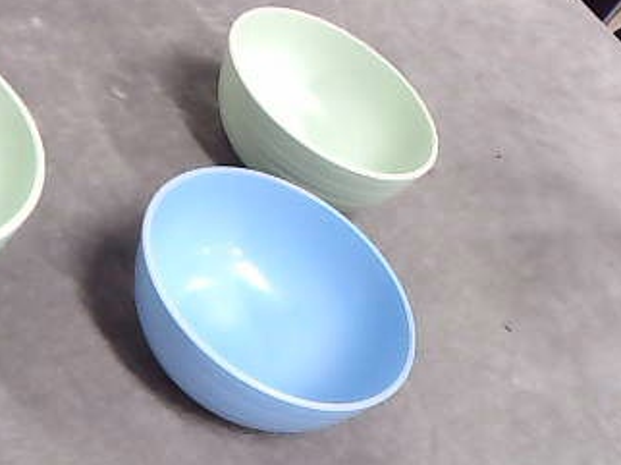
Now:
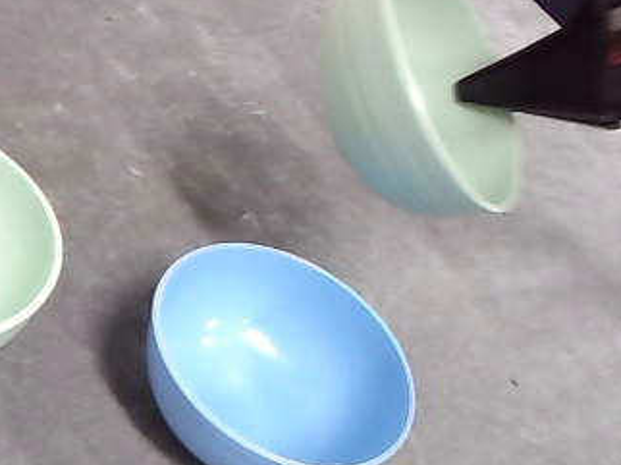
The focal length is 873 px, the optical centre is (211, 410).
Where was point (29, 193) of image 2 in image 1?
[9, 103]
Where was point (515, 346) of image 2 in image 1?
[509, 291]
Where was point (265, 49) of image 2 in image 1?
out of view
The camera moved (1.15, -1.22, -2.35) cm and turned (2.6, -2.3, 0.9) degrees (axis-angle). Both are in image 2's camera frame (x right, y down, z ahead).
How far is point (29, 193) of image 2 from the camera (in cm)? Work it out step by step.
Match in image 1: (9, 103)
Lens distortion: small
Corrected for the turn = (9, 103) rotated by (-2.6, 2.3, -0.9) degrees = (44, 152)
Shift in y = 152 - 193 = -41 px
Pixels from centre = 152 - 410 = -258 px
Depth = (focal length * move down - pixels from centre * move ahead) / shift = (873 * (-1.22) - (-258) * (-2.35)) / (-41) = (-1065.06 - 606.3) / (-41) = -1671.36 / (-41) = 40.8 cm
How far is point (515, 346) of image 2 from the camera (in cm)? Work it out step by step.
Match in image 1: (509, 291)
Lens distortion: small
Corrected for the turn = (509, 291) rotated by (-2.6, 2.3, -0.9) degrees = (545, 325)
Shift in x = 545 - 515 = 30 px
Pixels from centre = 545 - 211 = 334 px
Depth = (focal length * move right - pixels from centre * move ahead) / shift = (873 * 1.15 - 334 * (-2.35)) / 30 = (1003.95 - (-784.9)) / 30 = 1788.85 / 30 = 59.6 cm
